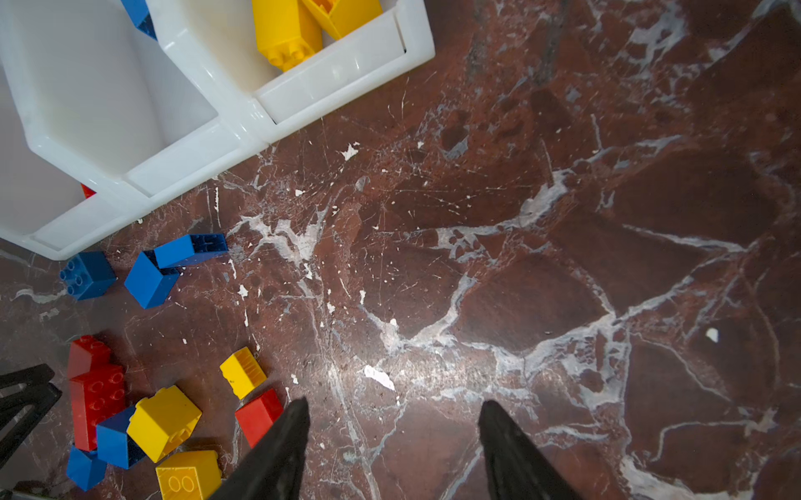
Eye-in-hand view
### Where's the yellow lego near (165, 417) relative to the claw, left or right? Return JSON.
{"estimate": "left"}

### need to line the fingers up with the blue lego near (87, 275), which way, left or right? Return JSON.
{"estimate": "left"}

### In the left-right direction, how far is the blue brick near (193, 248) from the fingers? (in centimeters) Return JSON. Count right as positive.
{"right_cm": -15.2}

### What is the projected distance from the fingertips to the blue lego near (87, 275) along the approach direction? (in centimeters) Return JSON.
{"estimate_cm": 16.8}

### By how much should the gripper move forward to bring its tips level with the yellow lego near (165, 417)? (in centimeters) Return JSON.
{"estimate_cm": 9.8}

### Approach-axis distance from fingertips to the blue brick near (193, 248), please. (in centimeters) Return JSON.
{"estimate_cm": 13.9}

